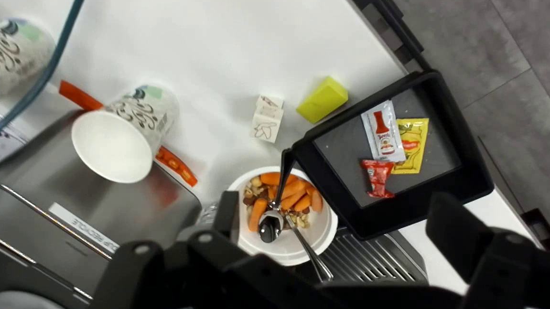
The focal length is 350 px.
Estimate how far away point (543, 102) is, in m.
1.13
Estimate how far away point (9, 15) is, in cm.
43.5
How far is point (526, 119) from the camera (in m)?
1.17
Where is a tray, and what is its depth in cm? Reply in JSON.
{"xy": [402, 207], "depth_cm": 45.2}
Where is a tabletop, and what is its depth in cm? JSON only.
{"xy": [197, 56], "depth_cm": 42.2}
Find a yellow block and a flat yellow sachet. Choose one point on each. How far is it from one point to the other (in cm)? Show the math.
Yellow block: pixel (323, 99), depth ≈ 40.7 cm
Flat yellow sachet: pixel (412, 150), depth ≈ 41.9 cm
Gap across the image ≈ 12.4 cm
Depth gap = 41.9 − 40.7 = 1.2 cm
Distance = √(gap across the image² + depth gap²) = √(12.4² + 1.2²) = 12.5 cm
